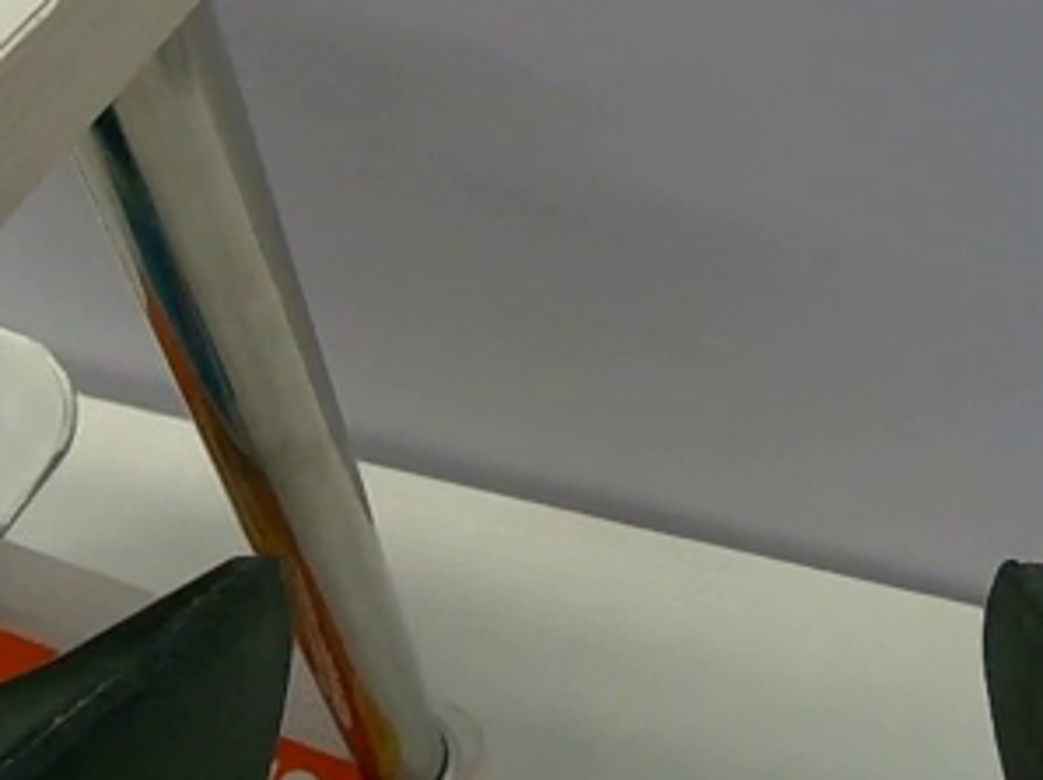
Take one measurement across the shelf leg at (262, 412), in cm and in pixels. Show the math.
True size ≈ 2.3 cm
Opposite edges: (200, 433), (330, 390)
Size in the image = √((330 − 200)² + (433 − 390)²) = 137 px
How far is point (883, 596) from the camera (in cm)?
48.5
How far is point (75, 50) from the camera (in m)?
0.144
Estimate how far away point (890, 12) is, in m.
0.303
